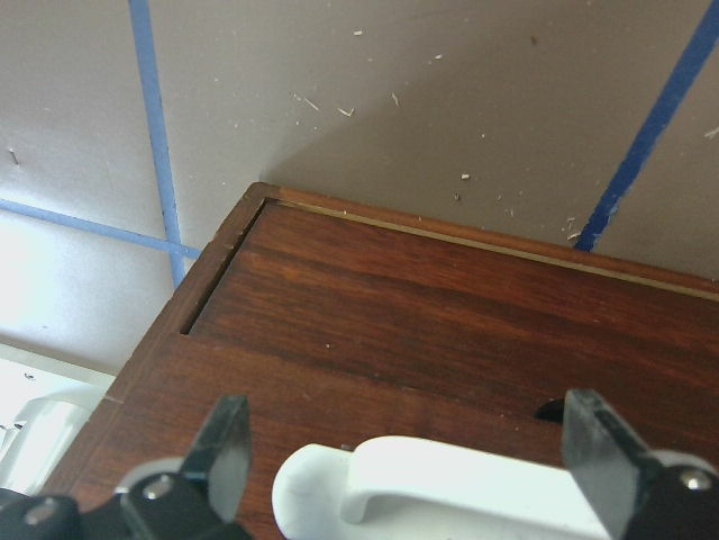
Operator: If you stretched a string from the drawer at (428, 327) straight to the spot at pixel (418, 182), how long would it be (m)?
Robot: 0.082 metres.
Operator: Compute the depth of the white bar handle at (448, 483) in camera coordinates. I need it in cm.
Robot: 18.7 centimetres.
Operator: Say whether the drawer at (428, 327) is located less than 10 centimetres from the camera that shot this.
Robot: No.
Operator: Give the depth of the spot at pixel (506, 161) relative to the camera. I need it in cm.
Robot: 25.4 centimetres.
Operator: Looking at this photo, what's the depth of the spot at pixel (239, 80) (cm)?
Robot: 25.7 centimetres.
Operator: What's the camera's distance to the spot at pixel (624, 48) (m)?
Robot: 0.210 metres.
